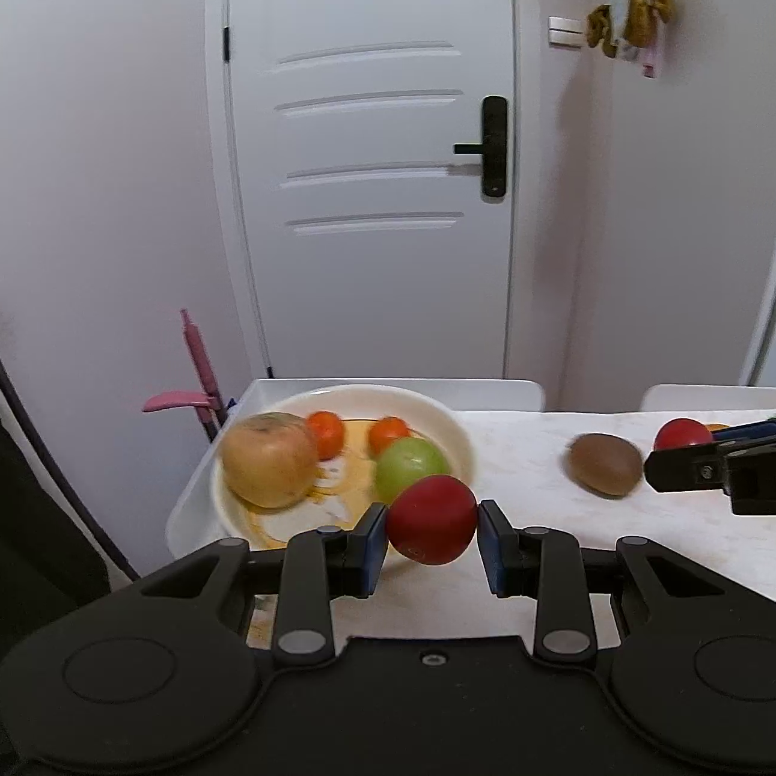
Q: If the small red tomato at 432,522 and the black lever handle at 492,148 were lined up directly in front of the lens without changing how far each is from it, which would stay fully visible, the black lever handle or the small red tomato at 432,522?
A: the small red tomato
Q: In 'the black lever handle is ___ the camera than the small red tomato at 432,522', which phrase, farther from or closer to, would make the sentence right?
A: farther from
